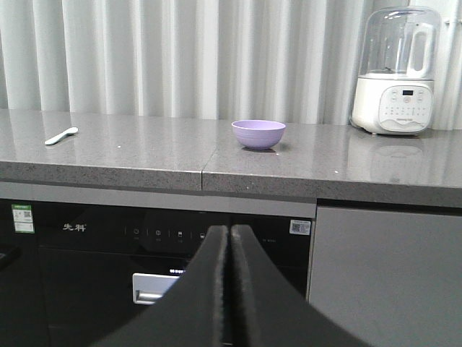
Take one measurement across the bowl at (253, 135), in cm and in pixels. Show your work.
True size ~ 11.4 cm
Edges: (234, 135), (282, 135)
Apparent size = 282 - 234 = 48 px
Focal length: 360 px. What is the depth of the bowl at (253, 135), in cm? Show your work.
Distance = focal length * true size / apparent size = 360 * 11.4 / 48 = 85.5 cm
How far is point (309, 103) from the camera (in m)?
1.275
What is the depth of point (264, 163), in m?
0.765
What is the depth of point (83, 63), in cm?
134.1
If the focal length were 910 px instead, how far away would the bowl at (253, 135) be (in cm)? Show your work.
Distance = focal length * true size / apparent size = 910 * 11.4 / 48 = 216.1 cm
